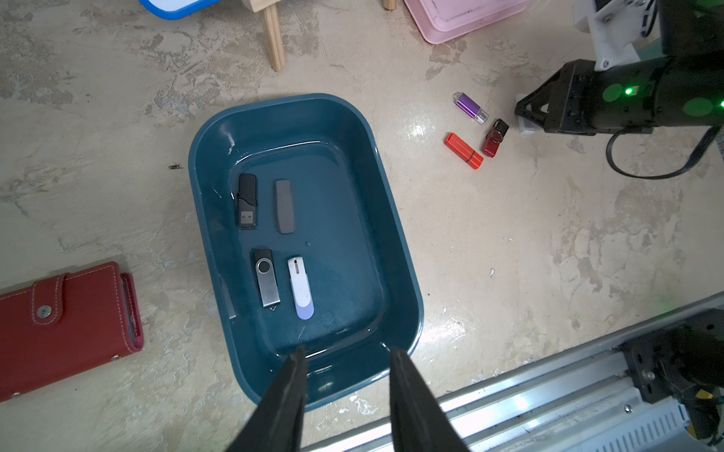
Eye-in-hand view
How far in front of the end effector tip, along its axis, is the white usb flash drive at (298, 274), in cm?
Around 14.8 cm.
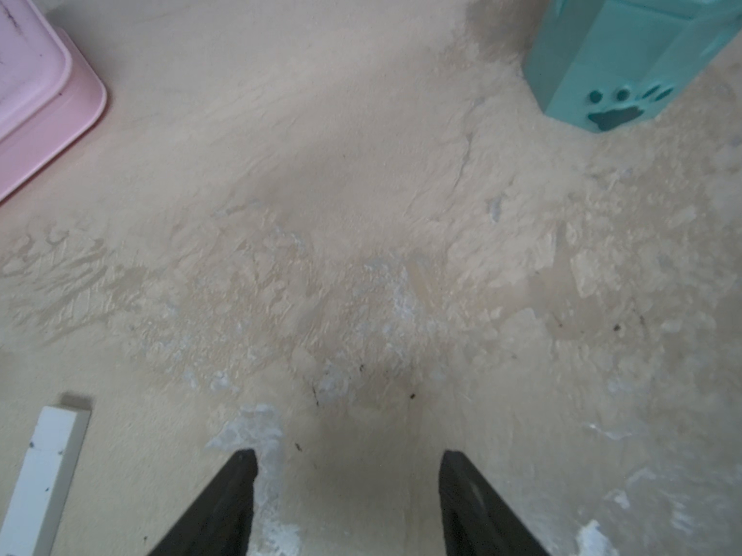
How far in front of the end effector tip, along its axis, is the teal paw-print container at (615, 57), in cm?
Around 7.4 cm.
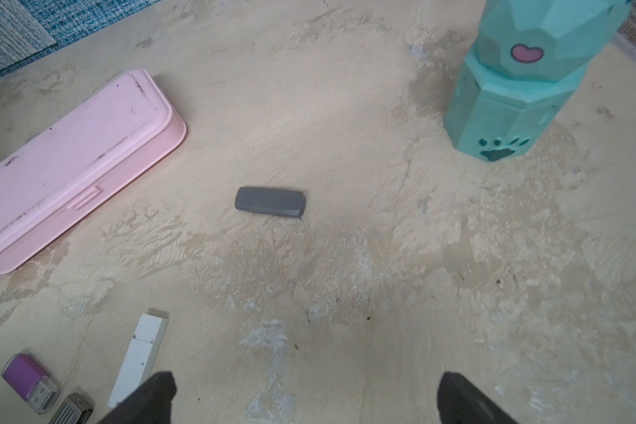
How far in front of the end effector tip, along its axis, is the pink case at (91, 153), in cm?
Around 17.6 cm.
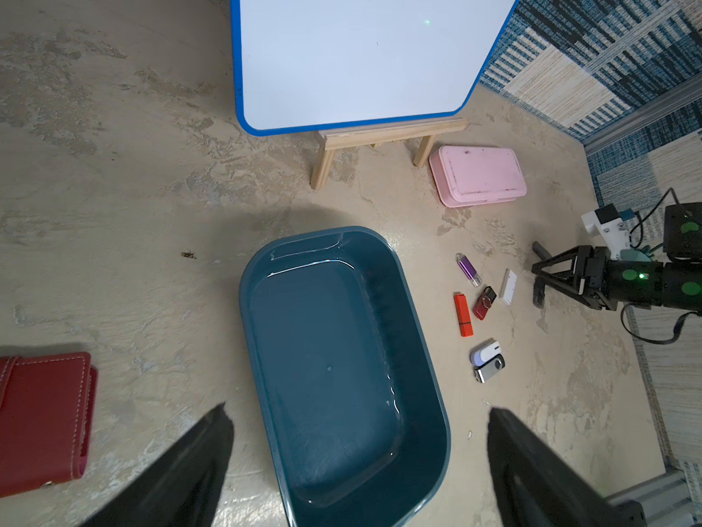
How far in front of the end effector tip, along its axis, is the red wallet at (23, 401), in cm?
Around 7.0 cm.
